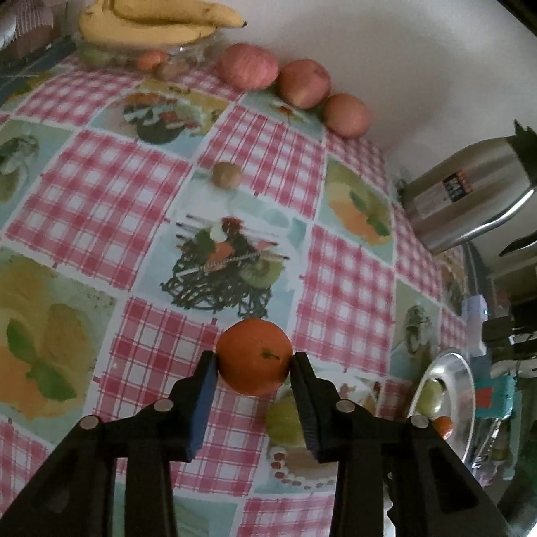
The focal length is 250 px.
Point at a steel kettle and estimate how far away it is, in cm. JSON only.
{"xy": [449, 200], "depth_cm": 25.6}
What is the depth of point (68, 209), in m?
0.152
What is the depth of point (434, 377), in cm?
26.1
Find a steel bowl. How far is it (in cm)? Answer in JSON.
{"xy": [449, 368], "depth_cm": 26.3}
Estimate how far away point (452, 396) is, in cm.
27.2
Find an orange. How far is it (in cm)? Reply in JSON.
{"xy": [254, 351], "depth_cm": 11.6}
